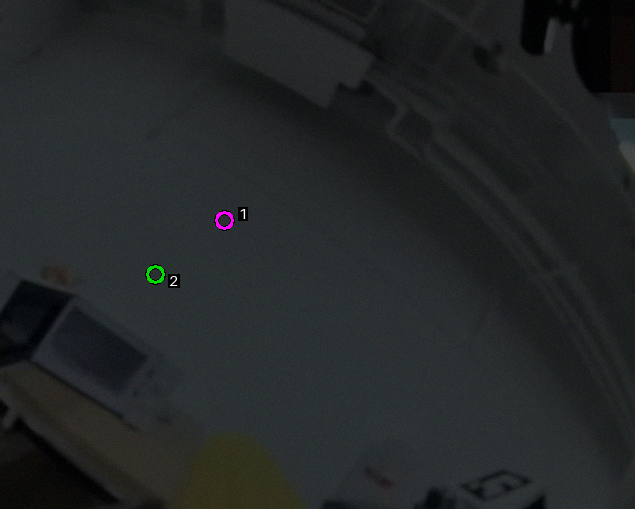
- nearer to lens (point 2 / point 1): point 2
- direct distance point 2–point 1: 0.52 m
